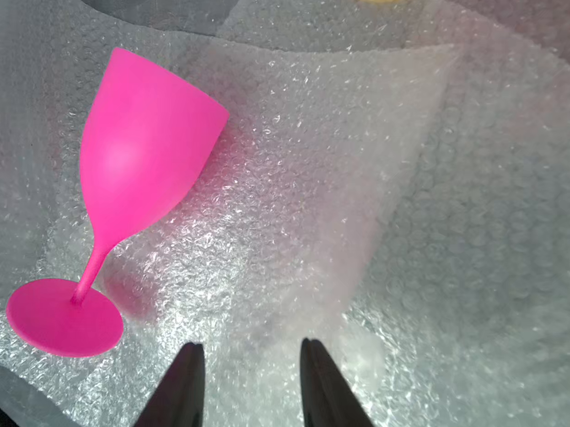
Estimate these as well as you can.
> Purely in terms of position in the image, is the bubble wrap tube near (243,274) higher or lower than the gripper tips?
Higher
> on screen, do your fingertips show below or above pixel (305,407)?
Above
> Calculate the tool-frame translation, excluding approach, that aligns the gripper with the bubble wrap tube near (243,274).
Left 0.3 in; down 2.5 in
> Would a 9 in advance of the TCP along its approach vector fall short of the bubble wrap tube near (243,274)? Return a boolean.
False
